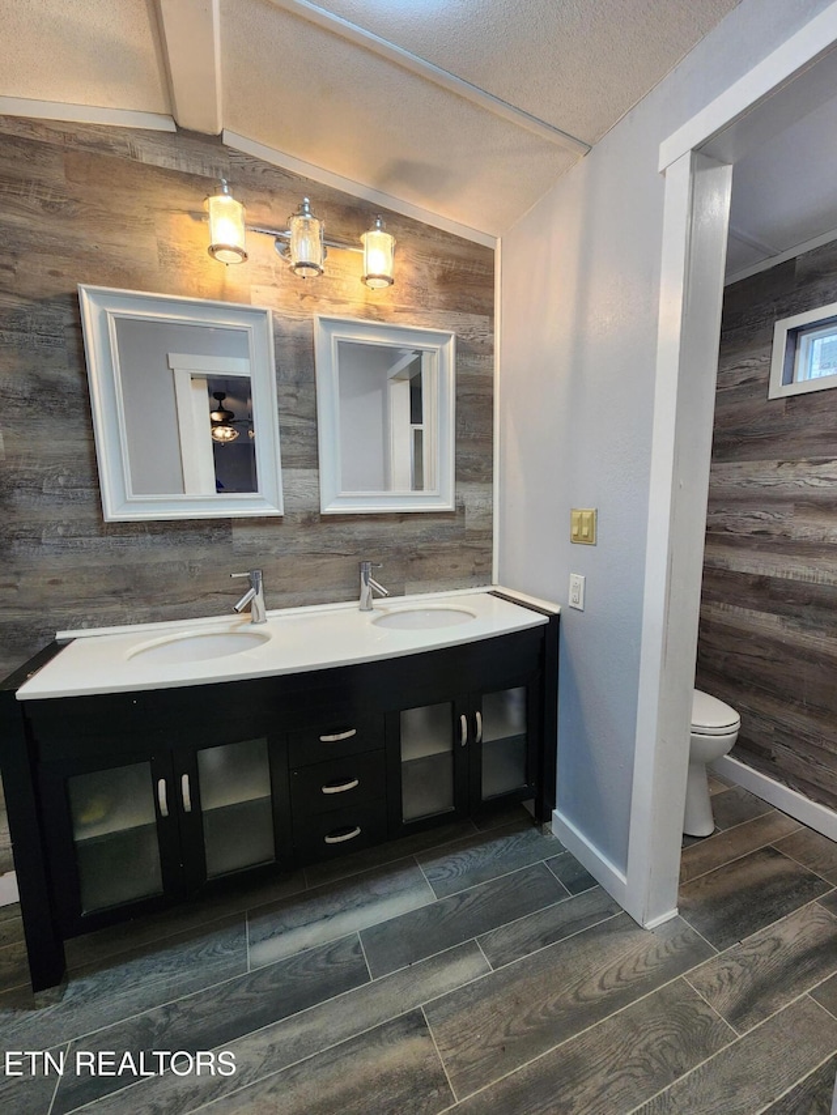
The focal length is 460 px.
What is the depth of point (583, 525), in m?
1.481
